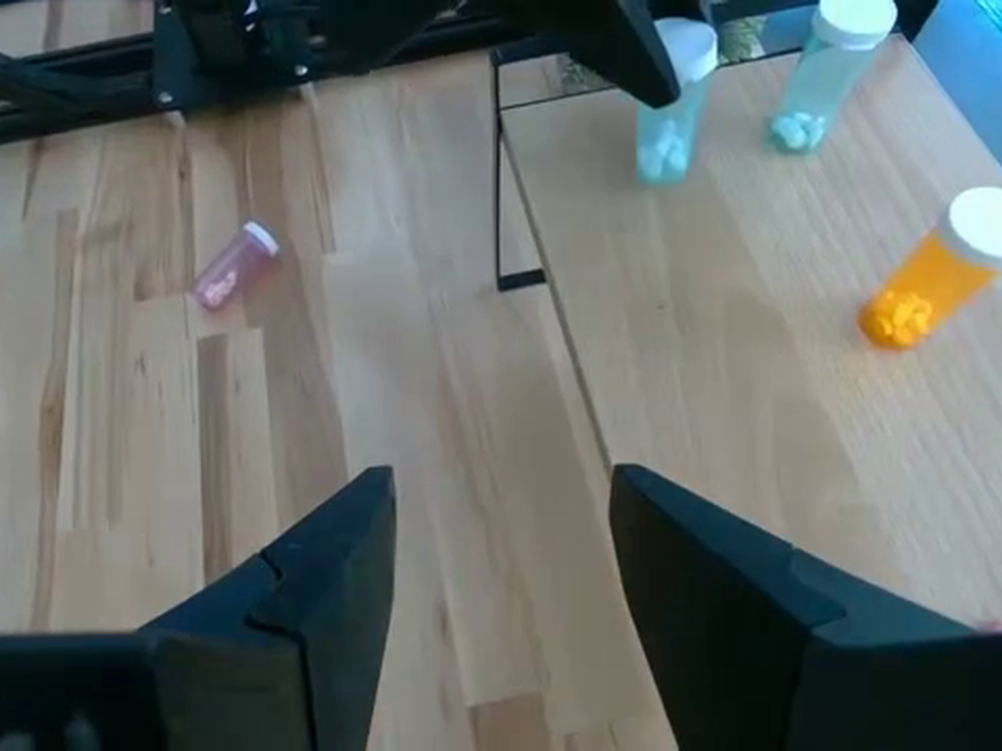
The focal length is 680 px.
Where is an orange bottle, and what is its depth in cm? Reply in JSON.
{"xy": [990, 232], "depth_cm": 19.7}
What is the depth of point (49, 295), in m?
0.469
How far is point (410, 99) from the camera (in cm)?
52.7
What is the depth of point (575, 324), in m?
0.263
